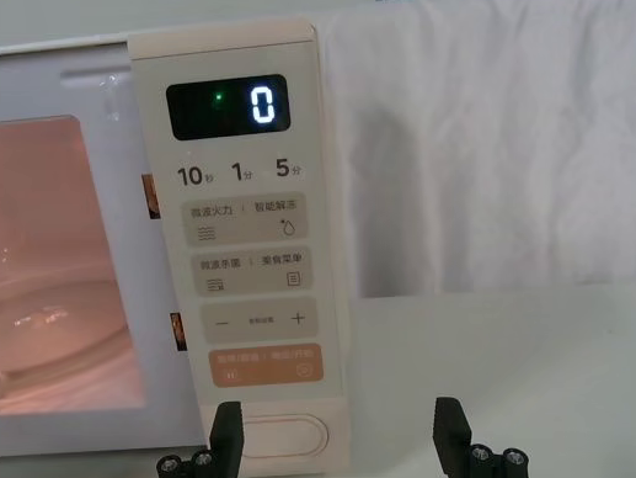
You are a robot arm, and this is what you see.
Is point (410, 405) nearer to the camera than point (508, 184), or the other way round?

point (410, 405)

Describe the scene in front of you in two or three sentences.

A pale microwave with a pinkish glowing window stands on a light surface, and its control panel has a lit digital display above several rows of buttons. A white cloth hangs behind it on the right. Your two black gripper jaws are visible at the bottom of the view.

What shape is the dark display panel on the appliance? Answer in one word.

Rectangular

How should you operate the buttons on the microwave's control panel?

Press gently with one closed fingertip.

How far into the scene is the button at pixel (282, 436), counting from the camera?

26.5cm

